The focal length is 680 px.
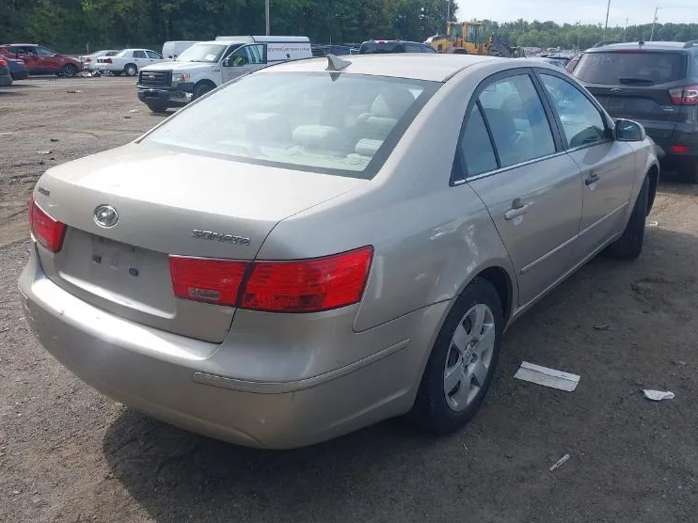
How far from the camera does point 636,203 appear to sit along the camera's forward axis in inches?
215

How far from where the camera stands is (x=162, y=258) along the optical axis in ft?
8.13

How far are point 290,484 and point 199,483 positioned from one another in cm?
37

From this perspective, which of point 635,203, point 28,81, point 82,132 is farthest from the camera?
point 28,81

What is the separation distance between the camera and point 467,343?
125 inches

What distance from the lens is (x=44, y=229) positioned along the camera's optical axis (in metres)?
2.96

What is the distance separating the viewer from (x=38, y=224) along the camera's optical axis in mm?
3026

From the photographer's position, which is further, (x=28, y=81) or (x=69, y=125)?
(x=28, y=81)

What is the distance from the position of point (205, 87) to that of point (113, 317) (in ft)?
52.2

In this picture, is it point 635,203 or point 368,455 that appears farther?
point 635,203

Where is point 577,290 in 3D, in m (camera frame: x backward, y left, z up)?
(-5.14, -1.74, -0.22)

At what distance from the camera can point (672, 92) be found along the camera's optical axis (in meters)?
8.01

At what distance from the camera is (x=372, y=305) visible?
247 cm

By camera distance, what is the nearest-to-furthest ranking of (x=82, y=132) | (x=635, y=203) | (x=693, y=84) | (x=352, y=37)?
(x=635, y=203)
(x=693, y=84)
(x=82, y=132)
(x=352, y=37)

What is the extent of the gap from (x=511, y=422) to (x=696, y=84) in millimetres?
6535

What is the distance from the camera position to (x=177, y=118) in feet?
12.1

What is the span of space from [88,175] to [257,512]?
5.07 ft

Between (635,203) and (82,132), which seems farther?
(82,132)

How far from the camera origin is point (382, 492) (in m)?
2.82

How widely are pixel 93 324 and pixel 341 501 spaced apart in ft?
3.97

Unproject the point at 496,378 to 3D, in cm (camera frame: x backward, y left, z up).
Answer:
(-379, -82, -65)

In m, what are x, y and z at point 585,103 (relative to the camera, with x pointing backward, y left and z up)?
(-4.70, -1.66, 1.11)

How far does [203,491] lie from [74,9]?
53.6 meters
